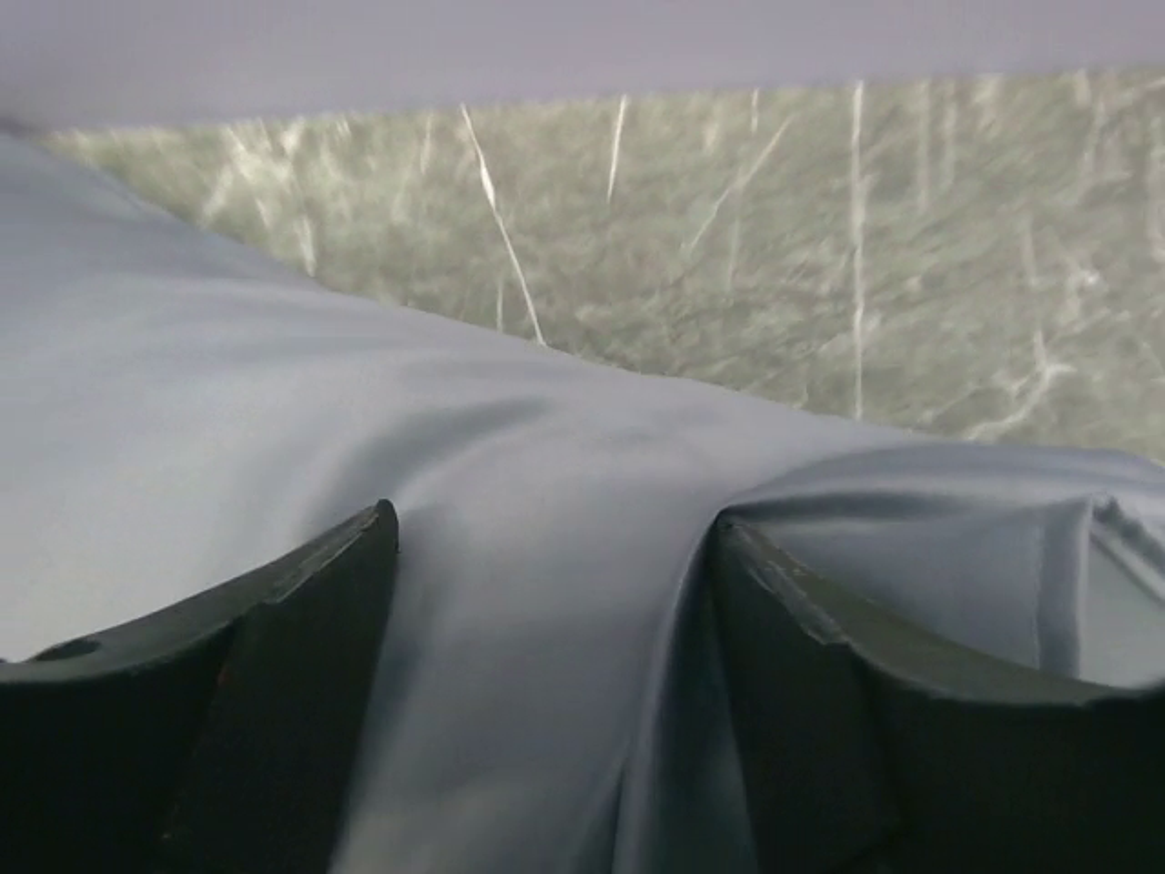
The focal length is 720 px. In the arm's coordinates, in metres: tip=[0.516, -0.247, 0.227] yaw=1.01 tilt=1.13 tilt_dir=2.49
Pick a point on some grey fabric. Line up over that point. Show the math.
Grey fabric: pixel (192, 335)
Going straight down, the gripper lands at: (496, 578)
Offset right in the image: about -0.121 m
Offset up in the image: about 0.081 m
Image right, in the arm's axes = (cos(yaw), sin(yaw)) = (cos(1.01), sin(1.01)) = (0.532, 0.847)
Image up, in the arm's axes = (-sin(yaw), cos(yaw)) = (-0.847, 0.532)
Move = offset right * image right + offset up * image up = -0.121 * (0.532, 0.847) + 0.081 * (-0.847, 0.532) = (-0.133, -0.059) m
Target = tip + move = (0.516, -0.247) + (-0.133, -0.059) = (0.383, -0.306) m
Distance to move = sqrt((-0.133)^2 + (-0.059)^2) = 0.145 m
Lined up already (within 0.02 m)? 0.145 >= 0.02, so no
